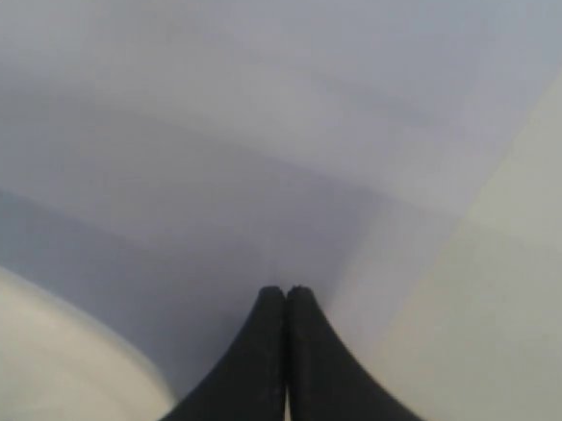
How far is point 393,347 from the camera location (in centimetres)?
13.3

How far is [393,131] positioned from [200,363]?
0.09 meters

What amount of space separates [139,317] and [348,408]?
2.80 inches

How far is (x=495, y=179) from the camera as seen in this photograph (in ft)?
0.48

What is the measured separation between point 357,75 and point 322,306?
7.0 cm

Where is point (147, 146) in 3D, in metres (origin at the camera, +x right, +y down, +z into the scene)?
(-0.037, -0.018, 0.130)

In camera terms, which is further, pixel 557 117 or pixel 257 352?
pixel 557 117

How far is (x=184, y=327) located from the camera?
12.5cm

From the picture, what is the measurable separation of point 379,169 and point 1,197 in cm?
10.3

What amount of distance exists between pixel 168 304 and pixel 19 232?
0.04m

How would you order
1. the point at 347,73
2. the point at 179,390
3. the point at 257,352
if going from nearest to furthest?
the point at 257,352 < the point at 179,390 < the point at 347,73

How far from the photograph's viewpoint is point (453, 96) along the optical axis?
0.15 m

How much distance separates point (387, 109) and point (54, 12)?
0.10 m

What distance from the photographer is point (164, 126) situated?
0.433ft

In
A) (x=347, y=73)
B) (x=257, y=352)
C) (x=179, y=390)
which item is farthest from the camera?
(x=347, y=73)

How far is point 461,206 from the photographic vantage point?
144mm

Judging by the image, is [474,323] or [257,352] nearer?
[257,352]

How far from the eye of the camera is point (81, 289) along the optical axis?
0.400ft

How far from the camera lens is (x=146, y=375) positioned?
4.49 inches

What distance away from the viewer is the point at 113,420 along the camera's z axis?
0.358ft

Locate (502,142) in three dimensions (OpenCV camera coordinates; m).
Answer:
(0.069, -0.021, 0.149)

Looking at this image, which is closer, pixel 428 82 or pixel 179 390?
pixel 179 390

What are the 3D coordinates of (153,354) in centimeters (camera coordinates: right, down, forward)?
(-3.3, 3.7, 12.2)
